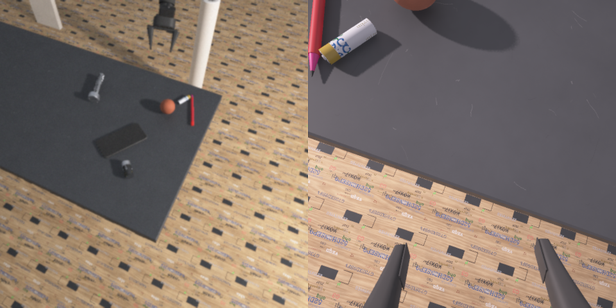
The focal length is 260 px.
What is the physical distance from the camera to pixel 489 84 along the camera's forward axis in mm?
243

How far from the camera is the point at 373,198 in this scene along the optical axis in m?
0.885

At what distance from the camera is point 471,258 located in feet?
2.840

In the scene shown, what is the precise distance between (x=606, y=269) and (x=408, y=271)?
67.3 cm

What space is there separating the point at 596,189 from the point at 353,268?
0.827 metres

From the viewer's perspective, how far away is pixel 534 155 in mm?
231

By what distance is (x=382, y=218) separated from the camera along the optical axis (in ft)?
2.864

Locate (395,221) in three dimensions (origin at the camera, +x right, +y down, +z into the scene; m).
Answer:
(-0.219, 0.224, 0.874)

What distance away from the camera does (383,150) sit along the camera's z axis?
222 millimetres

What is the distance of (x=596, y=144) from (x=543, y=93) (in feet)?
0.221

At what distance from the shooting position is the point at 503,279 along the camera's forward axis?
85.8 cm

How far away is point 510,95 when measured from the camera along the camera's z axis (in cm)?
24.2

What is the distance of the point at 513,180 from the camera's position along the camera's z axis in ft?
0.736

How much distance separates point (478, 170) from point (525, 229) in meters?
0.748

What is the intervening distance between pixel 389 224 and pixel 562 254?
0.598 m

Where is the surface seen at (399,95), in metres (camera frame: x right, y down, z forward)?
(-0.055, -0.052, 0.234)

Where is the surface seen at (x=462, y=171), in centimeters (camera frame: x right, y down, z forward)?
(0.1, 1.4, 22.3)

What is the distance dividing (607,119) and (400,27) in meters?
0.215
